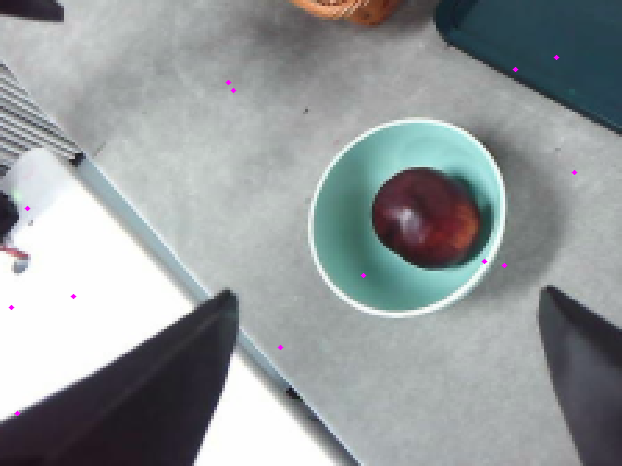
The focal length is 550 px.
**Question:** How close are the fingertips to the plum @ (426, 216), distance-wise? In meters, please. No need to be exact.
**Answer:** 0.19

